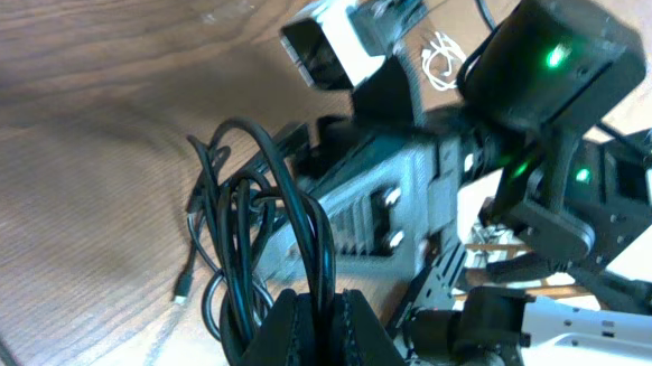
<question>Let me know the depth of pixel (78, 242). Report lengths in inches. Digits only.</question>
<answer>10.9</answer>
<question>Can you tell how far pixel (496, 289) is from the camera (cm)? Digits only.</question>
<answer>38.1</answer>
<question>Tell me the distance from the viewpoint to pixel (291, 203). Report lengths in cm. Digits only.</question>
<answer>10.2</answer>
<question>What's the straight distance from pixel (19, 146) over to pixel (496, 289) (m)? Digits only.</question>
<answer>0.446</answer>
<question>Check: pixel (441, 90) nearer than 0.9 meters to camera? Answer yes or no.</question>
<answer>Yes</answer>
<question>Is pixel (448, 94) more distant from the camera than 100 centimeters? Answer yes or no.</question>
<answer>No</answer>
